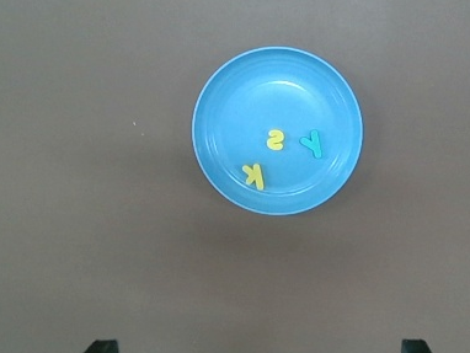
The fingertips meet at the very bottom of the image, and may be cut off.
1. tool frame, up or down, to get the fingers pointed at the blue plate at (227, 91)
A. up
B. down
A
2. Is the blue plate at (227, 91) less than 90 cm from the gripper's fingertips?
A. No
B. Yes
B
